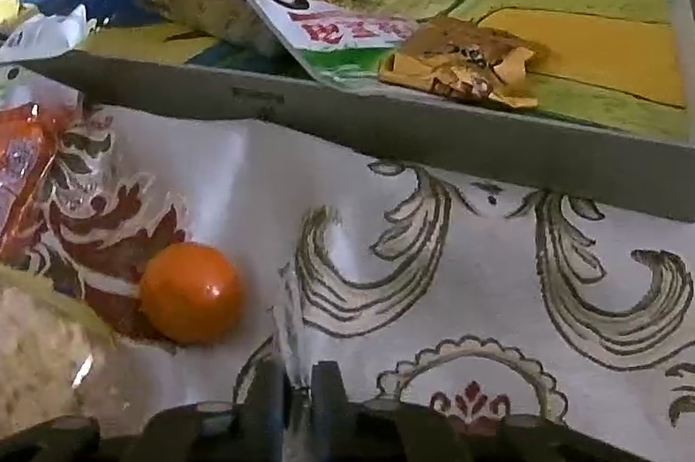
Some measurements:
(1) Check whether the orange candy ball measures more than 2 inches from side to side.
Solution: No
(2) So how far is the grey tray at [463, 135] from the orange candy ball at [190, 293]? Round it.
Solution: 4 inches
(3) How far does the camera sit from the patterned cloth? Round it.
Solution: 8 inches
